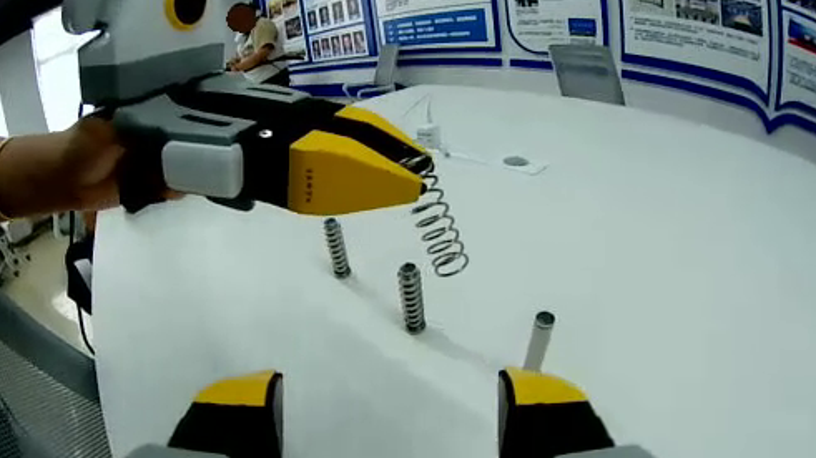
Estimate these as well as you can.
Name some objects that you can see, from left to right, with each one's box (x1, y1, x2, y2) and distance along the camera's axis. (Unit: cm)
- metal cylinder: [324, 217, 351, 279]; 31.3 cm
- gray office chair: [342, 43, 399, 100]; 274.4 cm
- metal cylinder: [399, 262, 425, 334]; 22.8 cm
- white power adapter: [415, 123, 444, 153]; 59.5 cm
- metal cylinder: [522, 310, 555, 372]; 16.9 cm
- gray office chair: [548, 43, 625, 106]; 126.4 cm

